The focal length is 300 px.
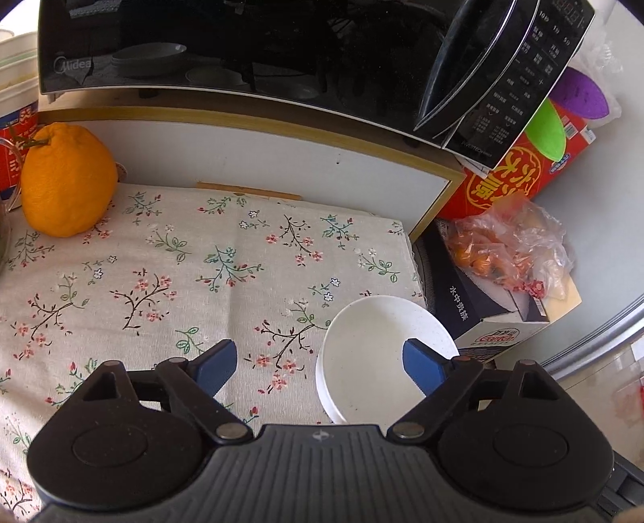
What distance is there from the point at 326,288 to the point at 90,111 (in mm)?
295

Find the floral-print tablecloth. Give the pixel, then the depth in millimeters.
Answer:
[201, 282], 223 millimeters

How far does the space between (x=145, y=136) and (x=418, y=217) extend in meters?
0.343

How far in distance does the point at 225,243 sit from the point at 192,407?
7.87 inches

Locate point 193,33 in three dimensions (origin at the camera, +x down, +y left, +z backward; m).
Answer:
(-0.165, 0.086, -0.142)

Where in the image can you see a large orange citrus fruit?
[67, 179]

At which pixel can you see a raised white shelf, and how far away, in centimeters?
[282, 161], 29.0 centimeters

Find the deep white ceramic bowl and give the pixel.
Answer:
(374, 354)

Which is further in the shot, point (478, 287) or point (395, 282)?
point (478, 287)

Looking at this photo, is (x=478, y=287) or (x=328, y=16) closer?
(x=328, y=16)

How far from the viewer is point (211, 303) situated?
21.7 cm

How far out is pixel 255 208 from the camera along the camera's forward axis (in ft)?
0.940

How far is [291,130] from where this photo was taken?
0.264 metres

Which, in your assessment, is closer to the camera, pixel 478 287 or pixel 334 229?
pixel 334 229

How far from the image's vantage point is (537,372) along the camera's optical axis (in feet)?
0.251

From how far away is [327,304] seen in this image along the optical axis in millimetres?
251

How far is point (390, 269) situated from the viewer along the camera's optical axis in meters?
0.294

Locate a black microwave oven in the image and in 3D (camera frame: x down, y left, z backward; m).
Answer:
(282, 52), at (-0.156, 0.026, -0.169)

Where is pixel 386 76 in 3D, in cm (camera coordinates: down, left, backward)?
(-15.3, -5.2, -19.2)

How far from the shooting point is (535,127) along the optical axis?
25.5 centimetres

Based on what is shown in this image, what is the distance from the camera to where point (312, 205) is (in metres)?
0.316

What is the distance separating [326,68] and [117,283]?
8.96 inches
